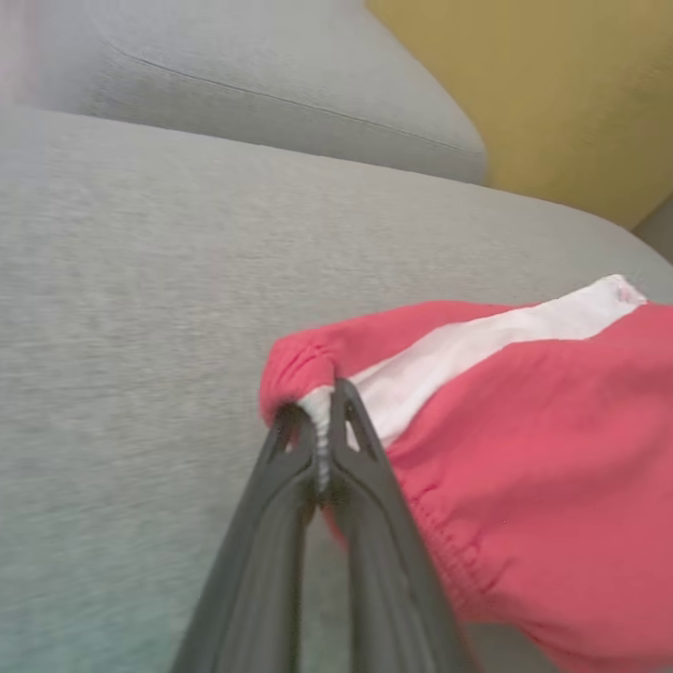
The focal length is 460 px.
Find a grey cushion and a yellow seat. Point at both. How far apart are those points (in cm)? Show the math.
Grey cushion: pixel (279, 73), depth ≈ 47.7 cm
Yellow seat: pixel (604, 87), depth ≈ 57.9 cm
Offset in the image plane ≈ 41.6 cm
Depth offset = 57.9 - 47.7 = 10.2 cm
Total distance = sqrt(offset in the image plane^2 + depth offset^2) = sqrt(41.6^2 + 10.2^2) = 42.8 cm
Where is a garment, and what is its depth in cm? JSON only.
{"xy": [558, 398], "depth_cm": 16.8}
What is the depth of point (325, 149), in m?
0.52
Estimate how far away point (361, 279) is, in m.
0.22
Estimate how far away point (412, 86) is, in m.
0.61
